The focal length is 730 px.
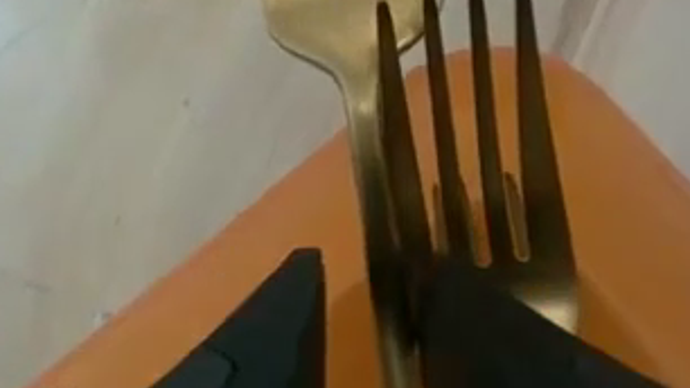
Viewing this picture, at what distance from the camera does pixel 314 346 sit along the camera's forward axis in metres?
0.08

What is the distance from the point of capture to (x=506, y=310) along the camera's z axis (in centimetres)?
8.6

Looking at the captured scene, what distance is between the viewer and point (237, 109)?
7.06 inches

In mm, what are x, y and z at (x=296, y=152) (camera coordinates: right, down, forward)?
(-12, -10, 175)

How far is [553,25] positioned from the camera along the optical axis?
16.8cm

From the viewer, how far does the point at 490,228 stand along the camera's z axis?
0.350 feet

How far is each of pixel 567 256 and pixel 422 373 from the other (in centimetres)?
2.8

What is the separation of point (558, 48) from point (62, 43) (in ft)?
0.42

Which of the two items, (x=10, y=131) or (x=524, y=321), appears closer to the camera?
(x=524, y=321)

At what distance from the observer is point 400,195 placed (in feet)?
0.34

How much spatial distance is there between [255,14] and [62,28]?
0.181 ft

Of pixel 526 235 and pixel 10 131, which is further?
pixel 10 131

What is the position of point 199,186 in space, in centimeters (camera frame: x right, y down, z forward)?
(-3.6, -0.2, 17.8)

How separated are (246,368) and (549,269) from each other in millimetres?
54

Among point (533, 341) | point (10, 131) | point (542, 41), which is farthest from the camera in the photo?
point (10, 131)

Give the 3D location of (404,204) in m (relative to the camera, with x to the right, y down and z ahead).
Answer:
(0.008, 0.001, 0.103)

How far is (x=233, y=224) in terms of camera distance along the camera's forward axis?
0.16 m

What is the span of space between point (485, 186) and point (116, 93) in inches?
4.52

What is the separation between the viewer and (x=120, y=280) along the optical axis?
178 mm

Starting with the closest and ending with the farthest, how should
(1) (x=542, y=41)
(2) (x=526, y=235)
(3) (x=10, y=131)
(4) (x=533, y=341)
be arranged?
1. (4) (x=533, y=341)
2. (2) (x=526, y=235)
3. (1) (x=542, y=41)
4. (3) (x=10, y=131)

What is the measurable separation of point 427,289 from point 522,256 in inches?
0.81

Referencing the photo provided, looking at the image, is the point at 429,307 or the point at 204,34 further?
the point at 204,34

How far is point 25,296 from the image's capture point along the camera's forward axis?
182 millimetres
